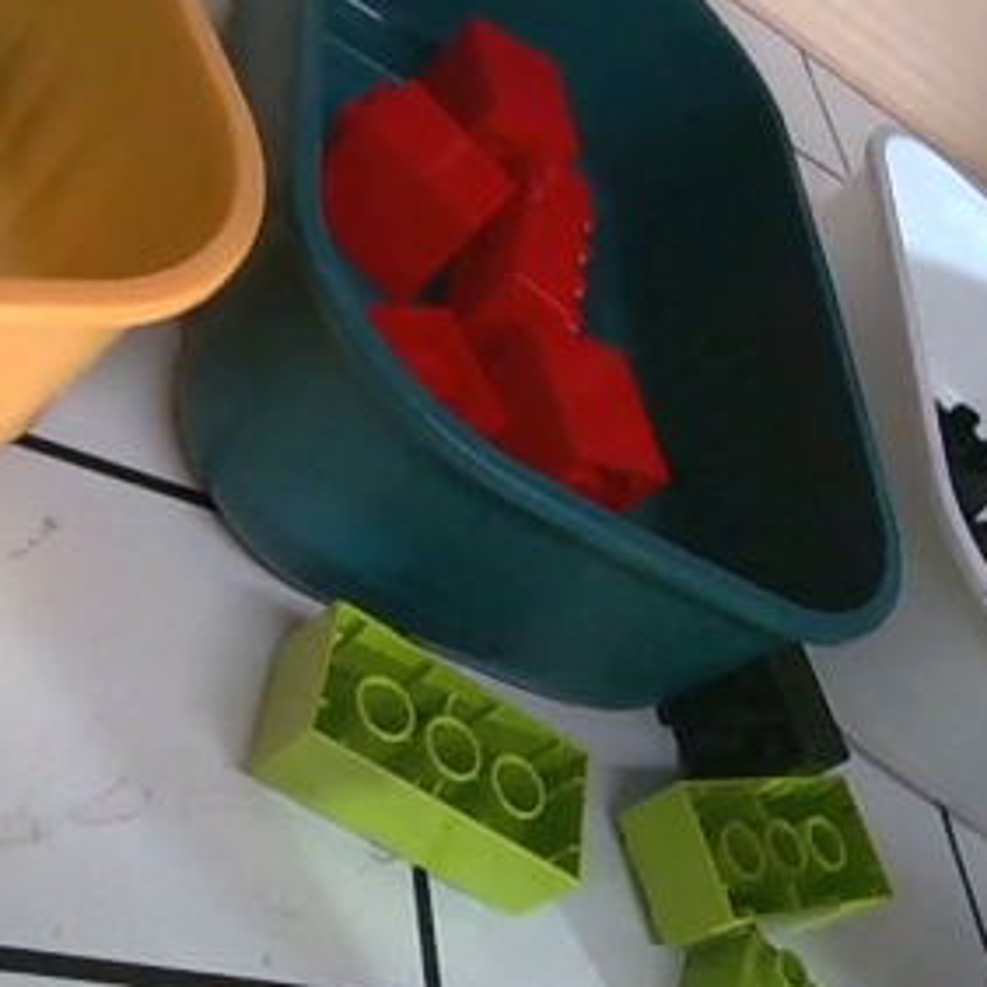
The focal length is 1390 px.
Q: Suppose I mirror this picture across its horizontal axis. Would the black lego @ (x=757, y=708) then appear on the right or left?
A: right
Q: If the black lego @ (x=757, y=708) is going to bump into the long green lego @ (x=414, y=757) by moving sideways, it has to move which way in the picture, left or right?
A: left
